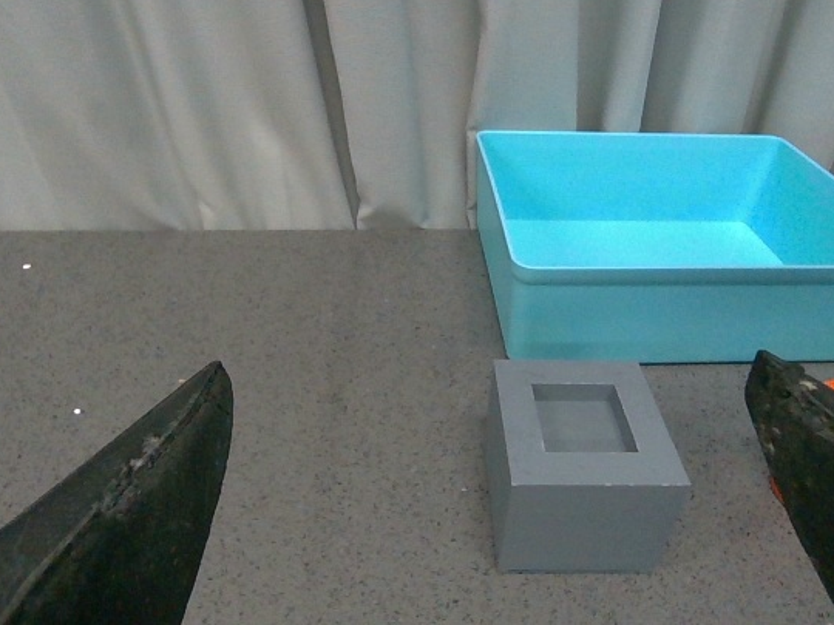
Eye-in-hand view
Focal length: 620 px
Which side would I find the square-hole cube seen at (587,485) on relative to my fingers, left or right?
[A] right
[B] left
A
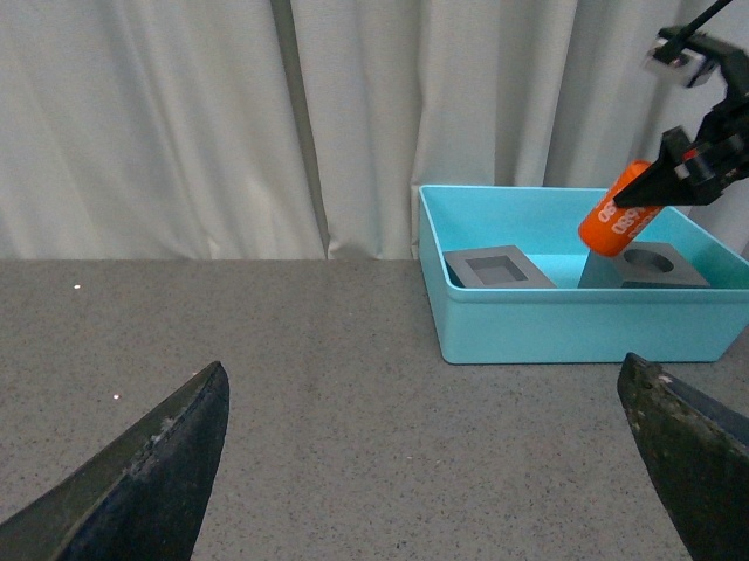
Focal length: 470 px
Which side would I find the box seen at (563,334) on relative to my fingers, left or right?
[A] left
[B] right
B
